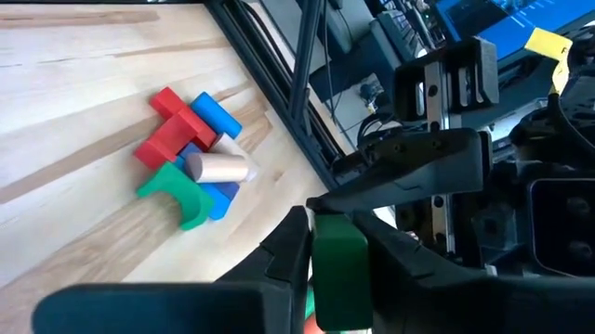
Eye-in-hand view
If you numbered the red block at [165, 102] and the green rectangular wooden block at [339, 242] from left to right, which would get number 1: the red block at [165, 102] or the green rectangular wooden block at [339, 242]?
a: the green rectangular wooden block
b: the red block
b
Suppose someone exchanges the positions of the green rectangular wooden block at [339, 242] and the red block at [165, 102]; where would the red block at [165, 102] sit relative to the green rectangular wooden block at [339, 242] in the photo, left or right?
a: right
b: left
a
Would the green rectangular wooden block at [339, 242] need a longer hook than the red block at [165, 102] to pull it in to the camera?
a: no
b: yes
a
Is `depth(the green rectangular wooden block at [339, 242]) - depth(the red block at [165, 102])` negative or positive?
a: negative
b: positive
a
